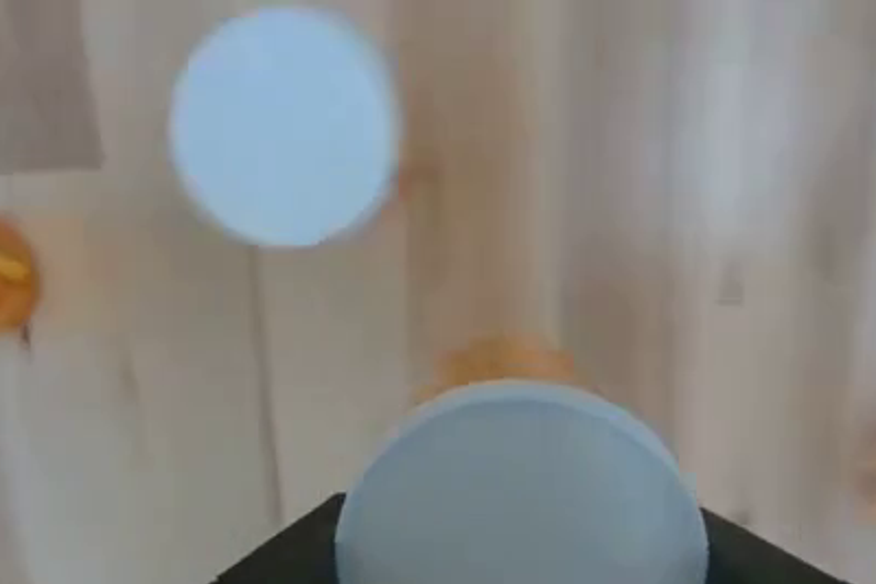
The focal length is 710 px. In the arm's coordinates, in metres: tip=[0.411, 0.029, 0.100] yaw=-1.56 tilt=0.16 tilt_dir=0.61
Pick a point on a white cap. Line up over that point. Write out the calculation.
White cap: pixel (522, 580)
Spot straight below the gripper: (505, 518)
Offset right in the picture ≈ 0.002 m
Offset up in the picture ≈ 0.003 m
Picture right, in the arm's axes = (cos(yaw), sin(yaw)) = (cos(-1.56), sin(-1.56)) = (0.011, -1.000)
Picture up, in the arm's axes = (-sin(yaw), cos(yaw)) = (1.000, 0.011)
Move = offset right · picture right + offset up · picture up = 0.002 · (0.011, -1.000) + 0.003 · (1.000, 0.011) = (0.003, -0.002) m
Target = tip + move = (0.411, 0.029) + (0.003, -0.002) = (0.414, 0.027) m
Length of the move = √(0.003² + (-0.002)²) = 0.004 m
Lined up already (within 0.02 m)? 0.004 < 0.02, so yes
